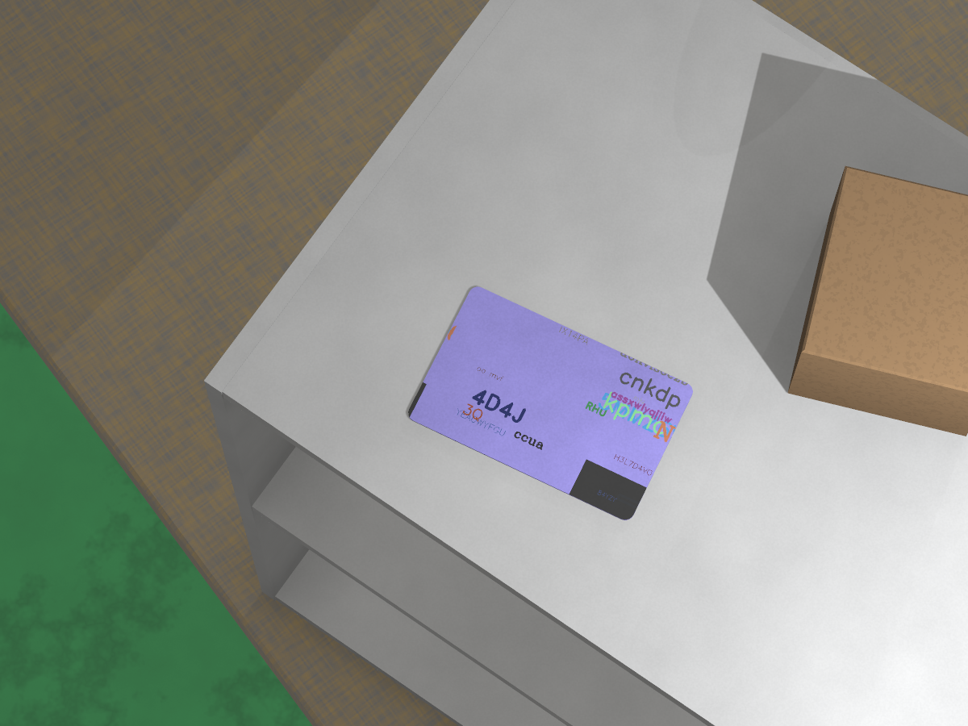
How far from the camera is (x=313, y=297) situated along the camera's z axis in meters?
1.13

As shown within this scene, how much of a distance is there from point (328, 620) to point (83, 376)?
0.16 metres

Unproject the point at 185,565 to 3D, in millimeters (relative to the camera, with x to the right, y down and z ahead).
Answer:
(-207, 141, 2239)

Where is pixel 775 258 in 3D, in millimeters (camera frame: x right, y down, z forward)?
(103, -37, 1136)

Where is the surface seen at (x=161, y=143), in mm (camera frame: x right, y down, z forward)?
(-150, -102, 1499)

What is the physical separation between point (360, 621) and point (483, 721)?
0.07 m

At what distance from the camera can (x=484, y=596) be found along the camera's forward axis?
49.80 inches

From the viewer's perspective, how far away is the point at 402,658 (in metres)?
1.42

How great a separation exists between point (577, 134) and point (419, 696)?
0.36 m

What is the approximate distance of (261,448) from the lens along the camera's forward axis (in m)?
1.23

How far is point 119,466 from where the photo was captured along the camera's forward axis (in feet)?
7.41

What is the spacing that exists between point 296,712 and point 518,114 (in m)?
1.12

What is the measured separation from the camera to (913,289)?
1080 millimetres

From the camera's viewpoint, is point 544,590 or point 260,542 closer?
point 544,590

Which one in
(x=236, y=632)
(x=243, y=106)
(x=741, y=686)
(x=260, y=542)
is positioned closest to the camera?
(x=741, y=686)

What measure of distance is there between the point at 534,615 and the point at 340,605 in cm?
18.5

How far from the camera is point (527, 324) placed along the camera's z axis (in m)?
1.13

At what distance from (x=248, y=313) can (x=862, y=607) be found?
1.497 feet

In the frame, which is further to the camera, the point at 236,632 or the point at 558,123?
the point at 236,632

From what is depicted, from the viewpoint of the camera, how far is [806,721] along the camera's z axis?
1.09m

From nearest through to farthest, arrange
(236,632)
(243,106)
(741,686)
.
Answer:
(741,686), (243,106), (236,632)

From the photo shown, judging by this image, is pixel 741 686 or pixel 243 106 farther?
pixel 243 106

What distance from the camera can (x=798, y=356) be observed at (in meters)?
1.10
